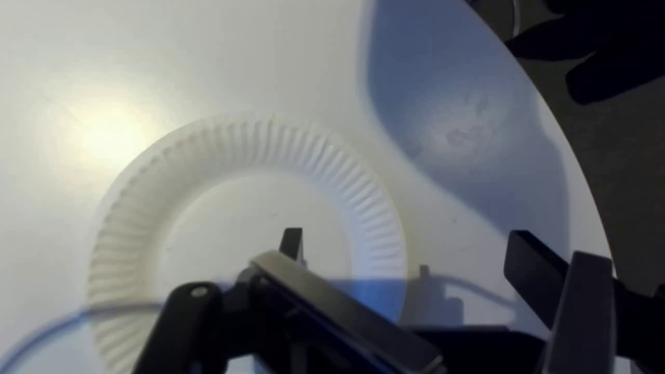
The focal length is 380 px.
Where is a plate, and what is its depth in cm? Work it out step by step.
Position in the image: (250, 174)
Edges: (101, 205), (399, 220)
Span in the image = sqrt((399 - 101)^2 + (220 - 205)^2) = 298 px
True span ≈ 21.4 cm
Depth = focal length * true span / span in the image = 380 * 21.4 / 298 = 27.3 cm
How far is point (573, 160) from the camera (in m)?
0.38
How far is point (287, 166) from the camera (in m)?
0.29
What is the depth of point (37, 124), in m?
0.24
